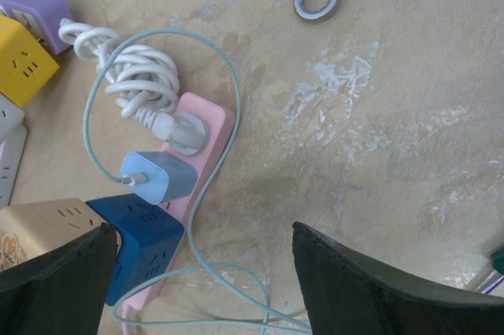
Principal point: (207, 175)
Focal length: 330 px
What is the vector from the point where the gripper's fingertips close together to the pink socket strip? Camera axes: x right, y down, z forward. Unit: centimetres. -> (0.7, -5.8, 10.5)
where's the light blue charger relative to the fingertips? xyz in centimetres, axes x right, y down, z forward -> (-3.3, -2.4, 8.1)
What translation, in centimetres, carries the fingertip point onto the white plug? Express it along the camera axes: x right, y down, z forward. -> (-1.5, -5.9, 9.1)
